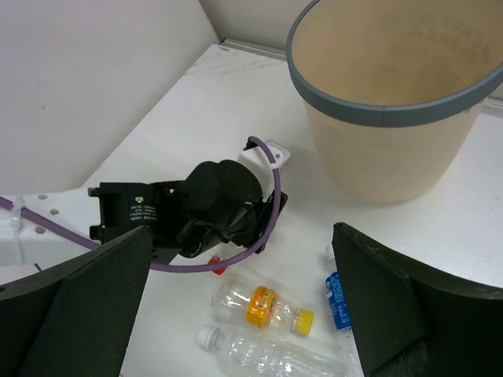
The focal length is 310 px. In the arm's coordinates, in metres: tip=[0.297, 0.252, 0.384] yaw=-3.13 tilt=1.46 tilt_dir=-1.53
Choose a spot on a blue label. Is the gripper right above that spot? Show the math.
Blue label: at (334, 290)
Spot straight below the gripper: (321, 338)
Gap right in the picture ≈ 0.029 m
Gap up in the picture ≈ 0.051 m
Picture right, in the arm's axes = (cos(yaw), sin(yaw)) = (cos(-3.13), sin(-3.13)) = (-1.000, -0.012)
Picture up, in the arm's axes = (-sin(yaw), cos(yaw)) = (0.012, -1.000)
Move = gap right × picture right + gap up × picture up = 0.029 × (-1.000, -0.012) + 0.051 × (0.012, -1.000) = (-0.028, -0.051) m
Goal = tip + move = (0.297, 0.252) + (-0.028, -0.051) = (0.269, 0.201) m
Distance to move = √((-0.028)² + (-0.051)²) = 0.058 m
Lined up (within 0.02 m)? 0.058 ≥ 0.02, so no
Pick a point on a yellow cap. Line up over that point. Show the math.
Yellow cap: at (304, 321)
Spot straight below the gripper: (321, 338)
Gap right in the picture ≈ -0.018 m
Gap up in the picture ≈ 0.018 m
Picture right, in the arm's axes = (cos(yaw), sin(yaw)) = (cos(-3.13), sin(-3.13)) = (-1.000, -0.012)
Picture up, in the arm's axes = (-sin(yaw), cos(yaw)) = (0.012, -1.000)
Move = gap right × picture right + gap up × picture up = -0.018 × (-1.000, -0.012) + 0.018 × (0.012, -1.000) = (0.018, -0.018) m
Goal = tip + move = (0.297, 0.252) + (0.018, -0.018) = (0.315, 0.234) m
Distance to move = √(0.018² + (-0.018)²) = 0.025 m
Lined up before the move (within 0.02 m)? 0.025 ≥ 0.02, so no
